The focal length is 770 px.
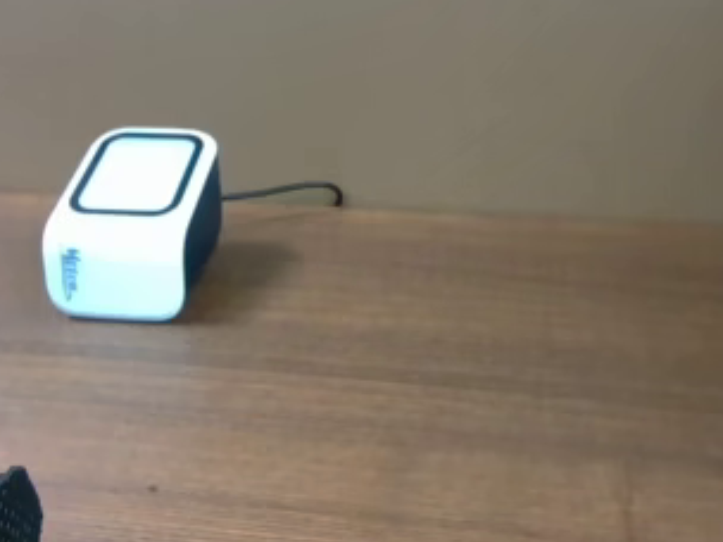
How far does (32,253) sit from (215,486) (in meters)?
0.302

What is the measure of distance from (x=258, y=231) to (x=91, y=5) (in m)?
0.216

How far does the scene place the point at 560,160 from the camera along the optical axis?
0.596 metres

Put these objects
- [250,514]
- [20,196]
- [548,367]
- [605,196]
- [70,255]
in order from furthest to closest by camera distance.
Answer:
[20,196] > [605,196] > [70,255] > [548,367] > [250,514]

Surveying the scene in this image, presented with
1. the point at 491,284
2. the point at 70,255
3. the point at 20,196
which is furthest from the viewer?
the point at 20,196

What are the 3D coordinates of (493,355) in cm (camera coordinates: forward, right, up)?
(44.9, 7.8, -4.9)

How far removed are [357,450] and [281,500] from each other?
47mm

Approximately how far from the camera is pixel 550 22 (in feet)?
1.788

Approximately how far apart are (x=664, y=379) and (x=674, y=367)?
1.6 centimetres

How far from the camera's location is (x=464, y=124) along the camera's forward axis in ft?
1.949

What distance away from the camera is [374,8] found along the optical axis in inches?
22.12

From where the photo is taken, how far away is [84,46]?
0.615 metres

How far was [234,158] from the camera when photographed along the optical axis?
0.642m

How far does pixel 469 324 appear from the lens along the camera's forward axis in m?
0.479

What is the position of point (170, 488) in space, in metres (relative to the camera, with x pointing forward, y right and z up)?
(0.365, -0.087, -0.099)

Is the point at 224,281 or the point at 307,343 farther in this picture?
the point at 224,281

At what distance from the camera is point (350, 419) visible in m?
0.404

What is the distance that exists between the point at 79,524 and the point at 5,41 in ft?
1.424

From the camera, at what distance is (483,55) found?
1.854 feet

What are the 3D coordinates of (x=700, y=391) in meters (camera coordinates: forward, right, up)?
(0.412, 0.185, -0.065)

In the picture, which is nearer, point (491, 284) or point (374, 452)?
point (374, 452)

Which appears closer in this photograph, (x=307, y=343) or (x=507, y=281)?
(x=307, y=343)

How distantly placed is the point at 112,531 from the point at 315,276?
237 mm
